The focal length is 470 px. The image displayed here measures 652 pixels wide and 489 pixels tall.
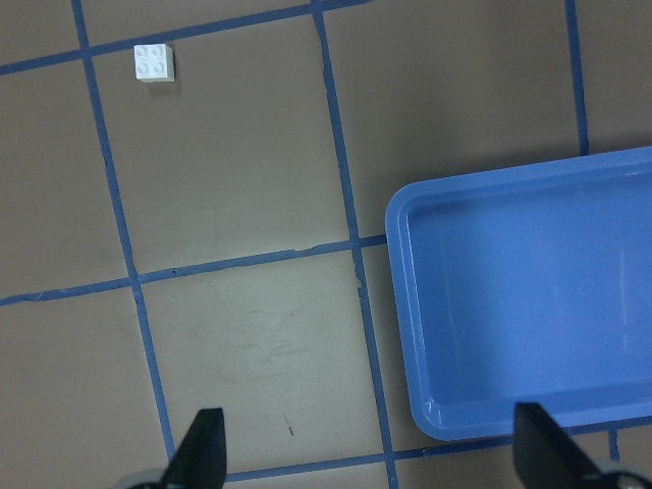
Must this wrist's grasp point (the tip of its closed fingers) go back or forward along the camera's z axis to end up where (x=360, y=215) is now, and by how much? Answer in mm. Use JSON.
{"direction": "forward", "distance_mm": 332}

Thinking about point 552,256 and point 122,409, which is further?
point 122,409

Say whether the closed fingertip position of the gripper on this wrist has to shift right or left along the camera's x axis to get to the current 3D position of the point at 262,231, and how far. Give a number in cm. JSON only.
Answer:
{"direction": "left", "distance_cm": 8.3}

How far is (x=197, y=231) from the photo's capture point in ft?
1.65

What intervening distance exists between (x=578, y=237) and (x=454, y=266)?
127 millimetres

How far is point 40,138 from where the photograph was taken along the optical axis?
498 mm

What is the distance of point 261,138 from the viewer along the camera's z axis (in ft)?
1.60

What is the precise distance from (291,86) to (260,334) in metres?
0.26

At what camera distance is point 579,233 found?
482 mm

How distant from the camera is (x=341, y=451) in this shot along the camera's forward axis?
52.1 centimetres

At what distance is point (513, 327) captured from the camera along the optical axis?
496 mm

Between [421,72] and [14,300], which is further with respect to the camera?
[14,300]

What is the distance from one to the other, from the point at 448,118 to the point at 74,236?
41.3 cm

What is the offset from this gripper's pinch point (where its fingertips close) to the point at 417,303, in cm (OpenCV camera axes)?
(8.0, 0.2, 33.4)

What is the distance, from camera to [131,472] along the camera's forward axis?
1.760 feet

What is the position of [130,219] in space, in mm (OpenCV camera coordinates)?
(-211, -29, 504)

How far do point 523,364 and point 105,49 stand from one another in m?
0.54

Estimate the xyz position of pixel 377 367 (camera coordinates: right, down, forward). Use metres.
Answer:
(0.052, 0.130, 0.509)

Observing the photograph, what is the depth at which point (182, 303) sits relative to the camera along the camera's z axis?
0.51m

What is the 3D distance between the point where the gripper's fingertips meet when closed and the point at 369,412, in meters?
0.38

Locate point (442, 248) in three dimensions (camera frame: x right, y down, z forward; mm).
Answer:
(118, 2, 490)

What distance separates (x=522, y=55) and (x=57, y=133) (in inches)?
19.03

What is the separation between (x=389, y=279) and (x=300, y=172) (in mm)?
146

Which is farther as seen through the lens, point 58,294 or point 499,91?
point 58,294

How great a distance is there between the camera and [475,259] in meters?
0.49
